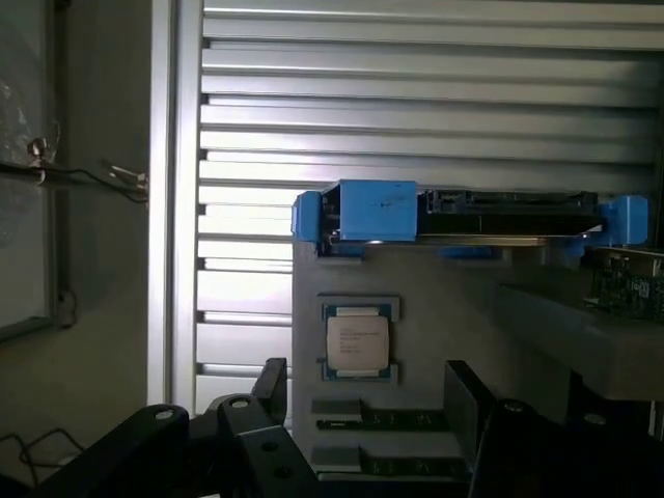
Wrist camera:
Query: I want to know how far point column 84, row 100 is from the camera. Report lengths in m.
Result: roughly 1.088 m
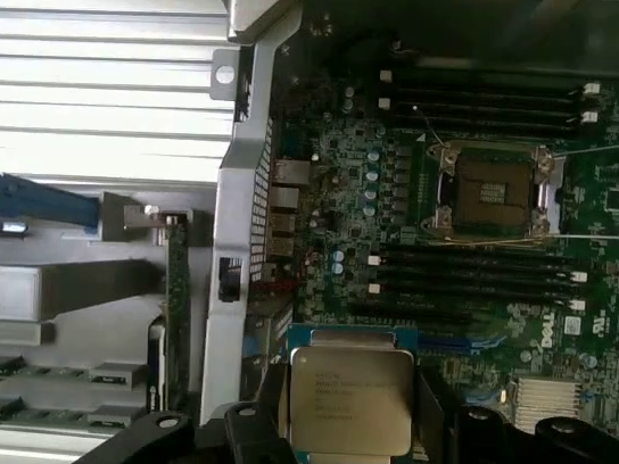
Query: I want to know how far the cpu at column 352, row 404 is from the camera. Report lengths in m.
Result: roughly 0.133 m
